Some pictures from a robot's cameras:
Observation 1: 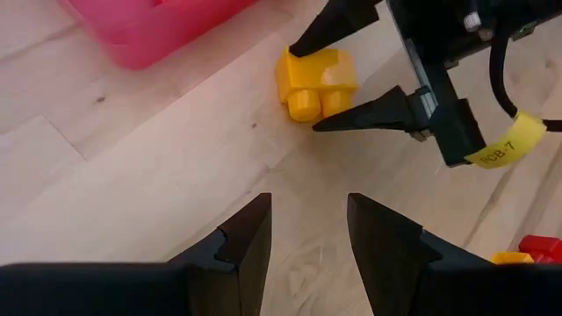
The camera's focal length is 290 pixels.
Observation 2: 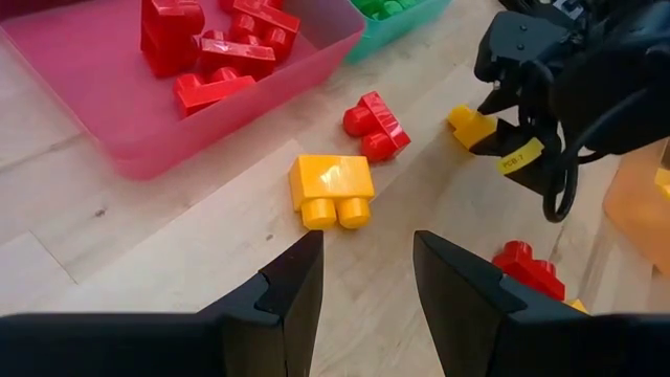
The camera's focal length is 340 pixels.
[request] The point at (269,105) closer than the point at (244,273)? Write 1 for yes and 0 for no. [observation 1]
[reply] 0
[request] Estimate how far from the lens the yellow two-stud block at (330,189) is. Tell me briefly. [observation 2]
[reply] Close to 279 mm.
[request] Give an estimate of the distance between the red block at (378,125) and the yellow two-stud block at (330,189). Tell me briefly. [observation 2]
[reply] roughly 92 mm
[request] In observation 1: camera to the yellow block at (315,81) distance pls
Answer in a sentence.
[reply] That's 242 mm.
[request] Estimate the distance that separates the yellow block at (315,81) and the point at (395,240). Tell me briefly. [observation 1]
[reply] roughly 195 mm
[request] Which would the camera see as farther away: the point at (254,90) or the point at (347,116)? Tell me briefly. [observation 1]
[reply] Farther: the point at (254,90)
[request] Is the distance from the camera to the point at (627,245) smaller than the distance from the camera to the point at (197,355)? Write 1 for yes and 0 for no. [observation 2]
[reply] 0
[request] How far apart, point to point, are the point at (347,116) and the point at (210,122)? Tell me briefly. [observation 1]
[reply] ~112 mm
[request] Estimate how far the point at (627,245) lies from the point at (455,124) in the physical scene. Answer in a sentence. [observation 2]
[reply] I'd say 295 mm.
